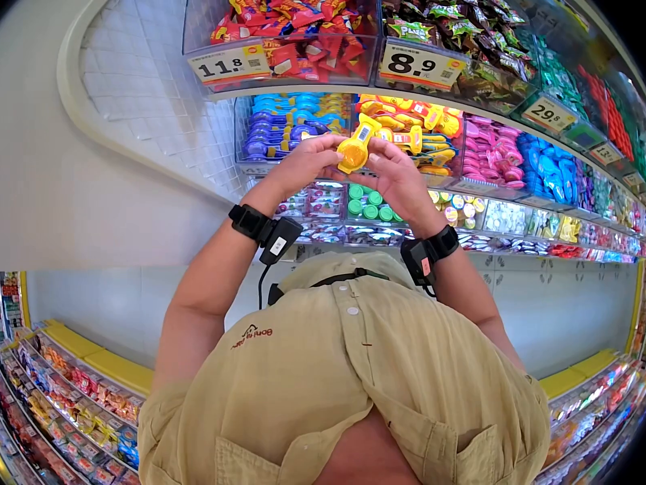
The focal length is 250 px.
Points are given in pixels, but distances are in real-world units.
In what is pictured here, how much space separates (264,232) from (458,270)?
0.910 ft

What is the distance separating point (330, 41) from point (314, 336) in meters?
0.30

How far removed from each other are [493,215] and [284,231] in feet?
2.31

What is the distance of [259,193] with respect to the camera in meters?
0.31

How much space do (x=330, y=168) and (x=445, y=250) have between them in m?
0.21

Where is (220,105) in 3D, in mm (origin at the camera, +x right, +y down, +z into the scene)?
(-174, -242, 359)

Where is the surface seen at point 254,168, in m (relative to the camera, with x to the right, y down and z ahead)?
(-0.132, -0.145, 0.460)

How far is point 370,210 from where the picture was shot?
665mm

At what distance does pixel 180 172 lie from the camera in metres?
0.26

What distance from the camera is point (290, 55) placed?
0.749 ft

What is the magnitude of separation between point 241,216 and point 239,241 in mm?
32

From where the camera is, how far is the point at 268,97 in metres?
0.46

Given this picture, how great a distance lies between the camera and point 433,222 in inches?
12.57

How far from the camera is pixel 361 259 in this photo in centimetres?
44.7

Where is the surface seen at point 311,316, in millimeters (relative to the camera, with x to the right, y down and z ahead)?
(-9, 65, 210)

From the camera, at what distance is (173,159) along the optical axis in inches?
9.73

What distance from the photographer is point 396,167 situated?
31.7 cm

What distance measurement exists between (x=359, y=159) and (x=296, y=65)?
0.16m
